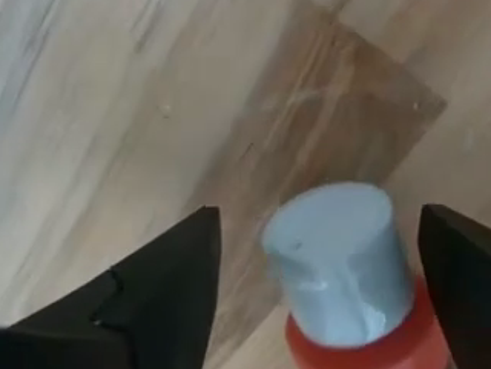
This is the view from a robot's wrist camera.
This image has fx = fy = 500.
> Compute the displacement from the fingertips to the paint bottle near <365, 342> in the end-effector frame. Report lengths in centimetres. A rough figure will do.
right 1 / down 1 / back 2
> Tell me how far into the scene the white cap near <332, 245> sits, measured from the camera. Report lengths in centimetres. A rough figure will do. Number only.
9
